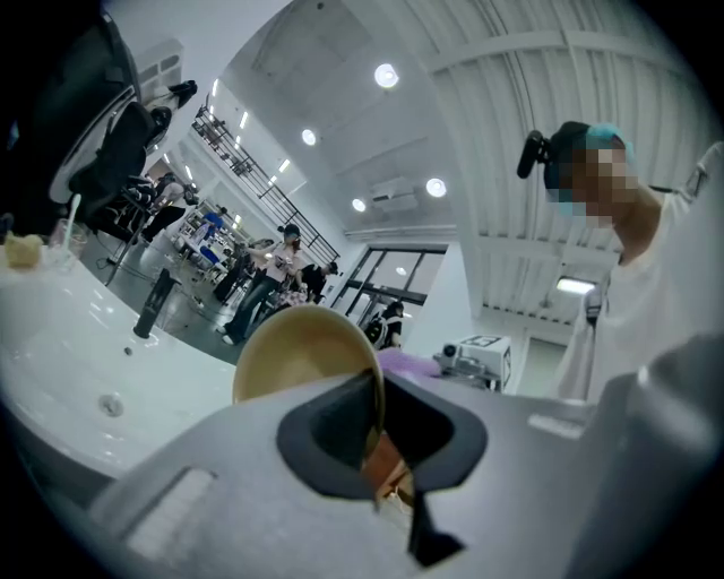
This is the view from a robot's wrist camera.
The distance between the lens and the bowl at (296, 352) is 0.4 feet.
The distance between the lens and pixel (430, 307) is 12.6 feet.
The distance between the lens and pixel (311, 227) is 20.5 feet.
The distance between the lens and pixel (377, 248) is 22.3 feet.
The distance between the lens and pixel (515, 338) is 8.6 feet.
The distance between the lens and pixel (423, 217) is 17.6 feet.
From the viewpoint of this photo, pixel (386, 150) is 13.9 feet away.
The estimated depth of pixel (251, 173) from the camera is 14.6 feet.
